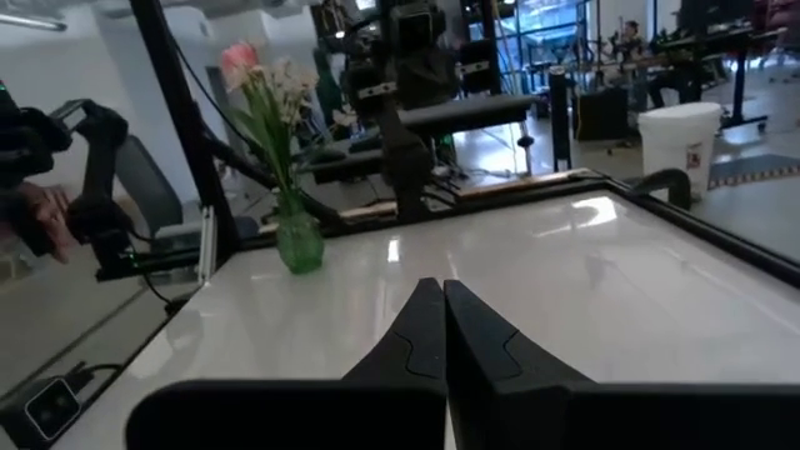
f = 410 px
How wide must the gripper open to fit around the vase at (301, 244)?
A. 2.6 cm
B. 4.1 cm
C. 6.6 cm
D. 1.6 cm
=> C.
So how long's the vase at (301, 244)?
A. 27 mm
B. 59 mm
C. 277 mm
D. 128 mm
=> D.
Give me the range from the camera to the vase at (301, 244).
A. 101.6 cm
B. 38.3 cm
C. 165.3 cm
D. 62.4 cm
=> D.
